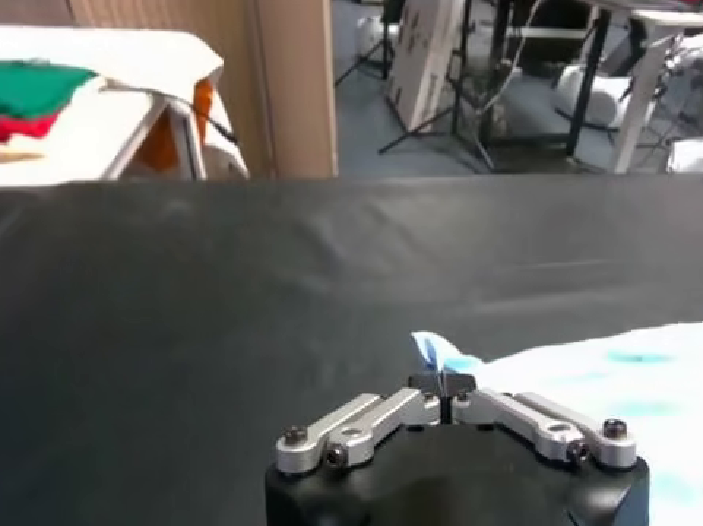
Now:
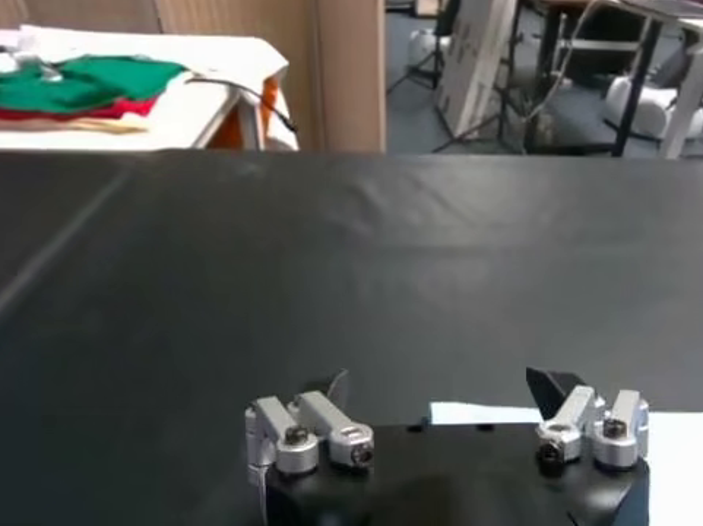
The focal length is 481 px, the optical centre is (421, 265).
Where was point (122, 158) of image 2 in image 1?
[9, 197]
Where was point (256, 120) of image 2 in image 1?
[190, 131]
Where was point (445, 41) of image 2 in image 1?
[393, 29]
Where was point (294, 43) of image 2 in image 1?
[231, 35]
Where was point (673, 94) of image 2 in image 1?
[624, 84]
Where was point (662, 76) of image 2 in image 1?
[611, 65]
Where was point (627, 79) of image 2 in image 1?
[578, 69]
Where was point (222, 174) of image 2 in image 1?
[141, 215]
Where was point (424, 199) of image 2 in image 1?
[390, 238]
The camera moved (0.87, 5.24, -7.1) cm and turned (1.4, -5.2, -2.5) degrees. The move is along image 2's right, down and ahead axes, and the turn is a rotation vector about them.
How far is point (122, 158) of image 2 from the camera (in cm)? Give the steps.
Match in image 1: (9, 197)
Lens distortion: small
With the camera's turn undone = (9, 197) rotated by (-1.4, 5.2, 2.5) degrees = (83, 197)
Shift in x = 83 - 122 = -39 px
Pixels from centre = 83 - 421 = -338 px
Depth = (focal length * move right - pixels from centre * move ahead) / shift = (481 * 0.87 - (-338) * (-7.1)) / (-39) = (418.47 - 2399.8) / (-39) = -1981.33 / (-39) = 50.8 cm
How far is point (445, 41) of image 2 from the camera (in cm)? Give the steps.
Match in image 1: (393, 29)
Lens distortion: small
With the camera's turn undone = (393, 29) rotated by (-1.4, 5.2, 2.5) degrees = (447, 43)
Shift in x = 447 - 445 = 2 px, too small to triangulate
Depth by eye ≈ 342.8 cm
